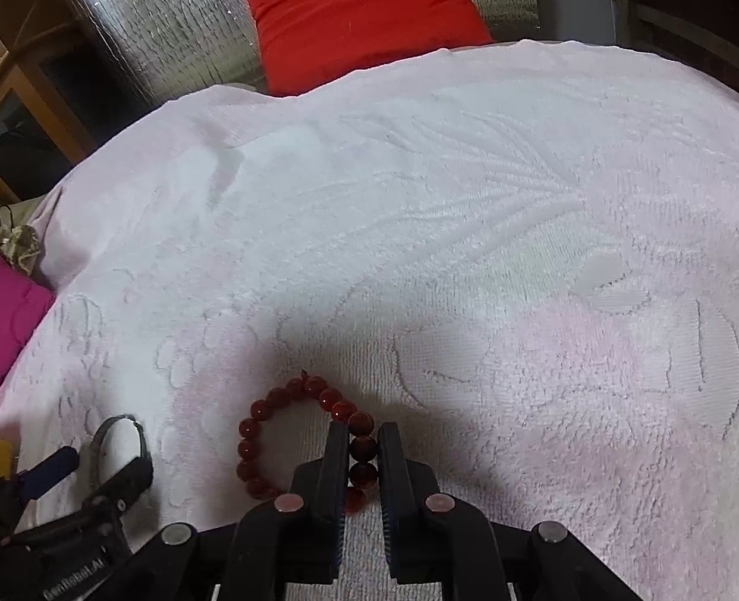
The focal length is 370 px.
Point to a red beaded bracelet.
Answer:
(292, 441)

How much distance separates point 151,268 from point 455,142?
0.870 feet

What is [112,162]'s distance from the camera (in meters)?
0.43

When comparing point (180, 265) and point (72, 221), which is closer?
point (180, 265)

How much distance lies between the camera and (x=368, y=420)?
12.5cm

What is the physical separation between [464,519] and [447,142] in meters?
0.24

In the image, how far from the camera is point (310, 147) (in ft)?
0.98

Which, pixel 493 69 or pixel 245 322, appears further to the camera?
pixel 493 69

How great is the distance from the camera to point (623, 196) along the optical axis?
6.39 inches

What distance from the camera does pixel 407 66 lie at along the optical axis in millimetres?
386

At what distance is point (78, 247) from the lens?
442mm

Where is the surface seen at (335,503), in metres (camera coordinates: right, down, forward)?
(-0.008, 0.048, 0.077)

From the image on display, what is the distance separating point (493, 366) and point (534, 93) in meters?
0.26

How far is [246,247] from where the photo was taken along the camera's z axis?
9.26 inches

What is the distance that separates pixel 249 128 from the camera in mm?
395

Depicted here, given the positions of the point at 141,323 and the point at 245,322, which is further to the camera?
the point at 141,323

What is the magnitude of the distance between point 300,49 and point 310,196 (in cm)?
46.7

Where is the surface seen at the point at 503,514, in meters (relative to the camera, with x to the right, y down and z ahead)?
(0.045, 0.069, 0.100)
